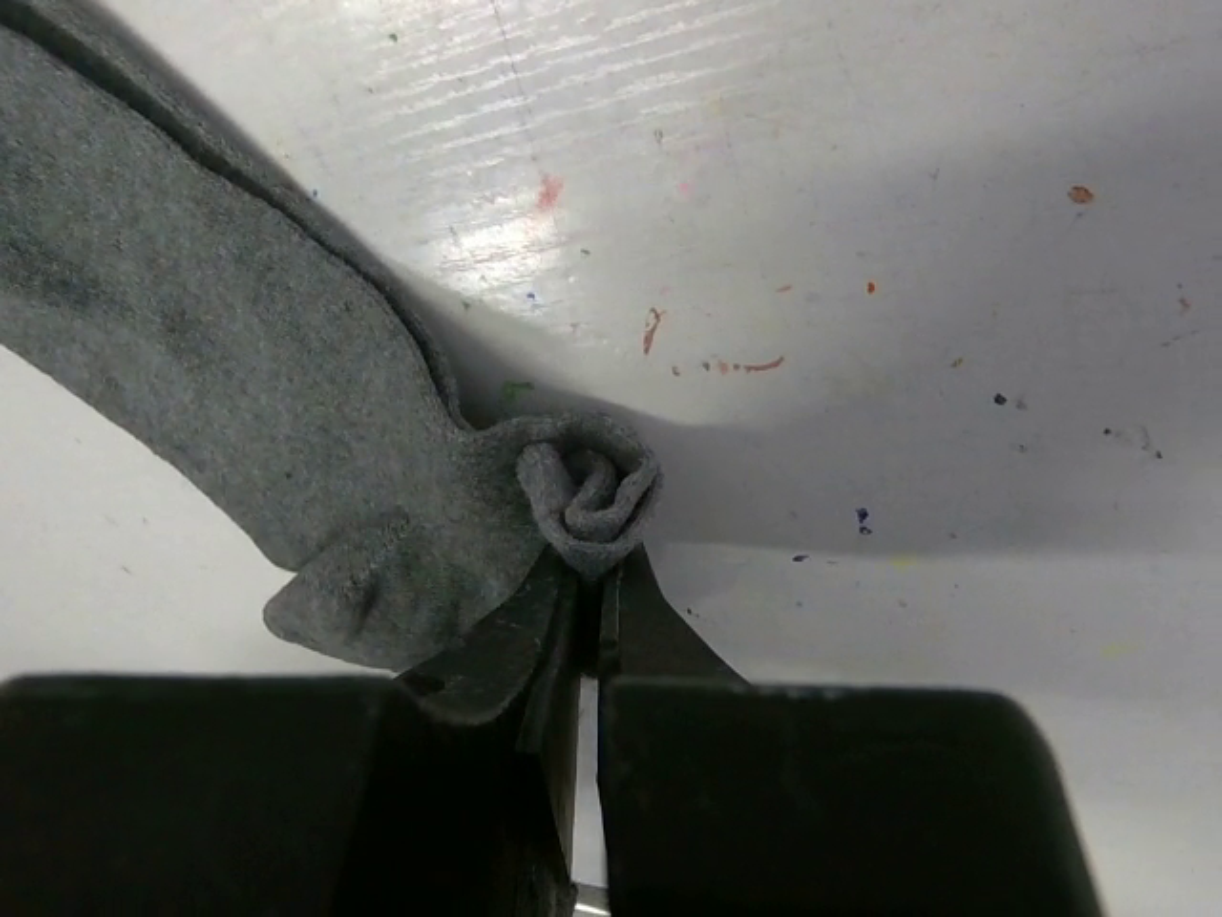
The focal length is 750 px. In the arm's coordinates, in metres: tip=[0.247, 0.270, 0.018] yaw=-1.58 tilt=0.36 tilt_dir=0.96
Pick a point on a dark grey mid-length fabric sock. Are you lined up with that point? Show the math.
Dark grey mid-length fabric sock: pixel (176, 281)
Going straight down, the gripper lands at: (612, 521)
Error right in the image ~ -0.085 m
Error up in the image ~ 0.045 m
Image right, in the arm's axes = (cos(yaw), sin(yaw)) = (cos(-1.58), sin(-1.58)) = (-0.009, -1.000)
Image up, in the arm's axes = (-sin(yaw), cos(yaw)) = (1.000, -0.009)
Move = error right * image right + error up * image up = -0.085 * (-0.009, -1.000) + 0.045 * (1.000, -0.009) = (0.046, 0.085) m
Target = tip + move = (0.247, 0.270) + (0.046, 0.085) = (0.293, 0.355) m
Length of the move = sqrt(0.046**2 + 0.085**2) = 0.097 m
Lined up (within 0.02 m)? 0.097 >= 0.02, so no
